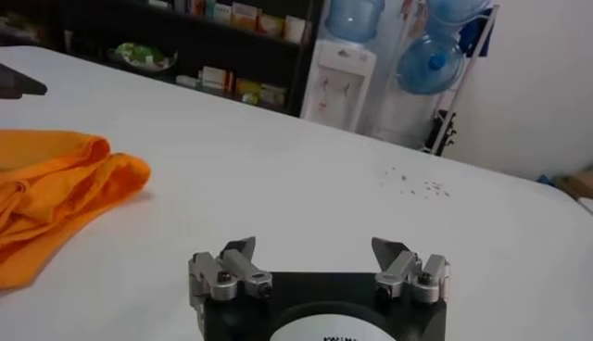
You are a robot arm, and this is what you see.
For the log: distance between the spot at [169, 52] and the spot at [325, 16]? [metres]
1.031 metres or so.
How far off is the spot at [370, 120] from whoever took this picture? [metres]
Around 1.912 metres.
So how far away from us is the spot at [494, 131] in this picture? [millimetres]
The depth is 1818 millimetres.
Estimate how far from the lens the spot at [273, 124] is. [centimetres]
About 58.6 centimetres.
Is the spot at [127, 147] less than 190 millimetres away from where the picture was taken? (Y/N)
N
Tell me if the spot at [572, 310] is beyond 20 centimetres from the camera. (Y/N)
Y
